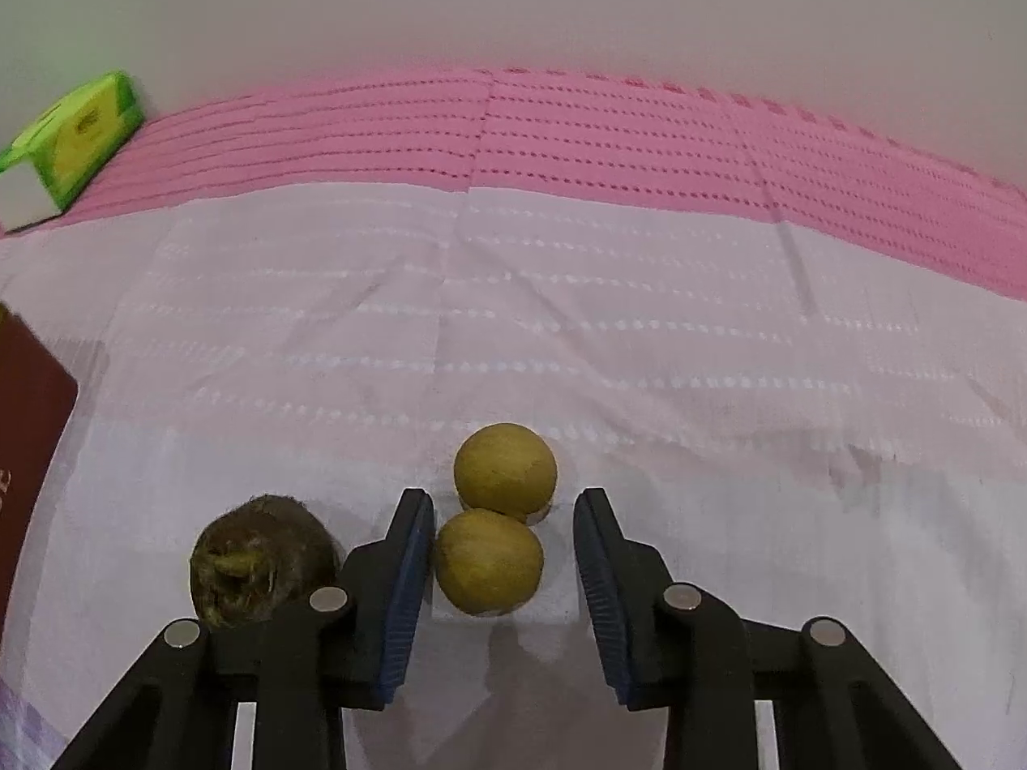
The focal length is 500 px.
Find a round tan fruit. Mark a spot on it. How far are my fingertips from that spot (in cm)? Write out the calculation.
Where the fingertips would meet: at (506, 514), depth ~ 12.9 cm
Round tan fruit: at (507, 472), depth ~ 11.8 cm
Forward = object depth - fingertip depth = 11.8 - 12.9 = -1.1 cm
Right of the fingertips ~ 0.0 cm
Down from the fingertips ~ -1.4 cm
Total distance = sqrt(forward**2 + right**2 + down**2) = sqrt((-1.1)**2 + 0.0**2 + (-1.4)**2) = 1.8 cm
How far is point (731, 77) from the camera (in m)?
0.27
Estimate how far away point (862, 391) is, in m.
0.15
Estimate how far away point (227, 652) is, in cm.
6.6
